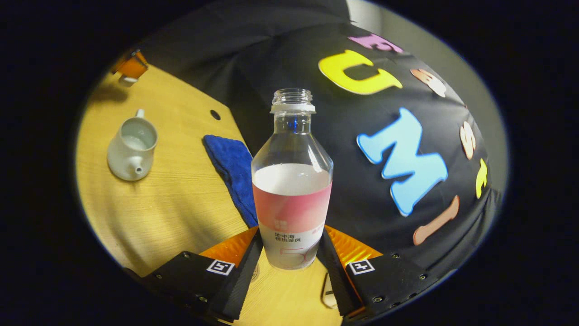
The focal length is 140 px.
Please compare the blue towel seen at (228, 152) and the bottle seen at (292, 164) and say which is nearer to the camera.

bottle

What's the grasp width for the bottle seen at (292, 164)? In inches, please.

1.9

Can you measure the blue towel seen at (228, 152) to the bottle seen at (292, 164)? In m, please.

0.323

